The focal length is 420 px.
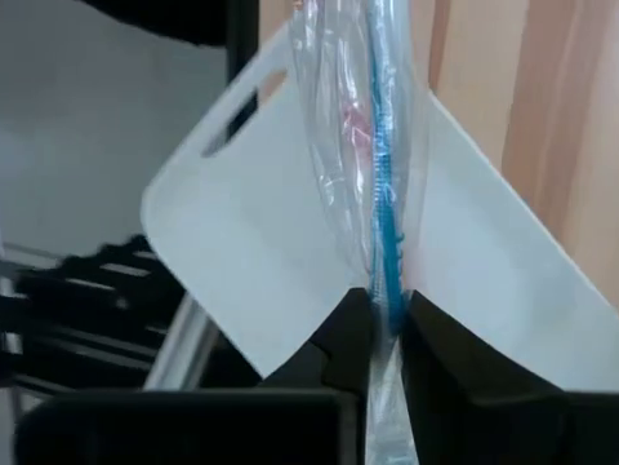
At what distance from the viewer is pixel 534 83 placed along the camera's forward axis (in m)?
0.193

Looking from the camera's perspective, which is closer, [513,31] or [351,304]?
[351,304]

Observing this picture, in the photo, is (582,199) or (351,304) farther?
(582,199)

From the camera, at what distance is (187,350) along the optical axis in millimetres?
232

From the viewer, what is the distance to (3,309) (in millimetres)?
352

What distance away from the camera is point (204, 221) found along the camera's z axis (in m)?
0.184

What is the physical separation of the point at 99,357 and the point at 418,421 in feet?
1.004

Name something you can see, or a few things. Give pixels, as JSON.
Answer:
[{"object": "clear-wrapped blue stick", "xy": [382, 194]}]

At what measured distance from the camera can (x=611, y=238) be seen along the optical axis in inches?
7.75

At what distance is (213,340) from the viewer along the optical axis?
0.794 ft

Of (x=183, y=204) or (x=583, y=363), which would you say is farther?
(x=583, y=363)

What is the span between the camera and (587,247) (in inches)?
7.95

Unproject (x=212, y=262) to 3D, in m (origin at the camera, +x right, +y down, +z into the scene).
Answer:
(-0.042, 0.013, 0.185)

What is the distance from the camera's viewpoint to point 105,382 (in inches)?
12.88

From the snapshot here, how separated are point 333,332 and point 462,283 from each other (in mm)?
166

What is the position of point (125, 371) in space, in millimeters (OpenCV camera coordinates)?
(-134, 102, 318)

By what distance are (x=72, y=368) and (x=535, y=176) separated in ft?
1.139
